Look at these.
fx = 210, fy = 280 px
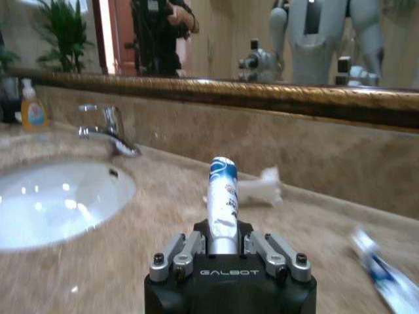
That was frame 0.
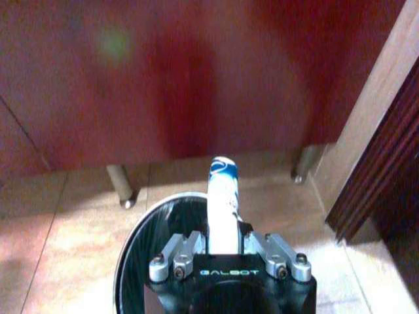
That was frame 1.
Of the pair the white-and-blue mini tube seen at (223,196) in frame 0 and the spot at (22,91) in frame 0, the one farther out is the spot at (22,91) in frame 0.
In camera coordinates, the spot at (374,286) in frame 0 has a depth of 11.0in.
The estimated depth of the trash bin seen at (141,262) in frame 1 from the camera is 16.5in.
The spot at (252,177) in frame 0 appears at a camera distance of 20.4in.
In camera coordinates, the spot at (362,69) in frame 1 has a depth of 18.6in.
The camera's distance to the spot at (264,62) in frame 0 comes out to 47.8in.
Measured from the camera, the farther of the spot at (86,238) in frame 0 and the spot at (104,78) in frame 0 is the spot at (104,78) in frame 0.
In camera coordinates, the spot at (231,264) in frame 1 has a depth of 5.2in.
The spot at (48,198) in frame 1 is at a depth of 30.5in.
